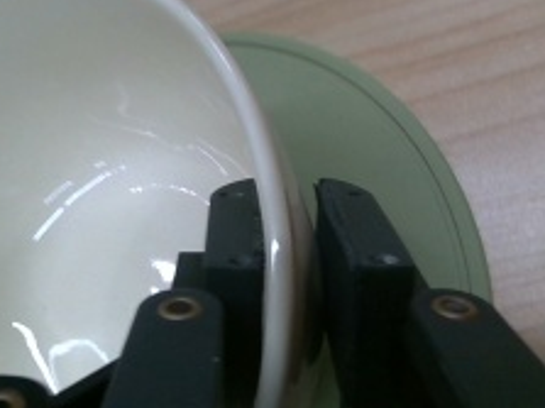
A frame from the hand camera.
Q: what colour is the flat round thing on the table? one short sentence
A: The flat round thing is green.
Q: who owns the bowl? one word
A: Unknown
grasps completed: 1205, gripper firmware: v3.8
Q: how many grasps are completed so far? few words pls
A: 1205 grasps completed
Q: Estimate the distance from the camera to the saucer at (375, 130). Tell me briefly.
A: Depth: 13.0 centimeters.
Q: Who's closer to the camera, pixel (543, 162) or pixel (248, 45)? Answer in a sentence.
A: I'd say pixel (543, 162).
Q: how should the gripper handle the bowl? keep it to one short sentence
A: Hold it firmly but gently by the rim and keep it level while lifting.
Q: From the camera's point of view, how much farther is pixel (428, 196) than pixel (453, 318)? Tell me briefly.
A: 5.3 centimeters behind.
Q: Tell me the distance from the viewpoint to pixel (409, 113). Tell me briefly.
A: Depth: 12.9 centimeters.
